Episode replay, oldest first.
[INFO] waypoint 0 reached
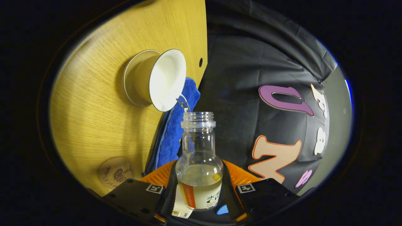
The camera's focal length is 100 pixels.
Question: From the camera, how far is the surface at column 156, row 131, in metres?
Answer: 0.250 m

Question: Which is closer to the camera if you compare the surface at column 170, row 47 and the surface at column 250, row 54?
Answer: the surface at column 170, row 47

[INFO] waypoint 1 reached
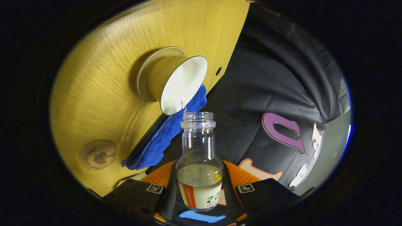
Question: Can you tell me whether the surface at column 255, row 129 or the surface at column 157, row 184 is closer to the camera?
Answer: the surface at column 157, row 184

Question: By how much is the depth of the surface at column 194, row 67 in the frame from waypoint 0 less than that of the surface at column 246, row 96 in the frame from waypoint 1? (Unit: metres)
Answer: 0.183 m

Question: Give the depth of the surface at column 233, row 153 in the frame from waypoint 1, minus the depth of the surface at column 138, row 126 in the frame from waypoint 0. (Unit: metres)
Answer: 0.325 m

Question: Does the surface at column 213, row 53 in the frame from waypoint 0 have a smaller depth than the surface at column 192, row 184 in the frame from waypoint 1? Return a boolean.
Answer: false

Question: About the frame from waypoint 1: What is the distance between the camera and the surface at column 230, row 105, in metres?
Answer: 0.565 m

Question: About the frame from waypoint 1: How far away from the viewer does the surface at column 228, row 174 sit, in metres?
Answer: 0.093 m

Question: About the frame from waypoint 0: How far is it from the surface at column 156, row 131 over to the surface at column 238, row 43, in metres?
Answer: 0.840 m

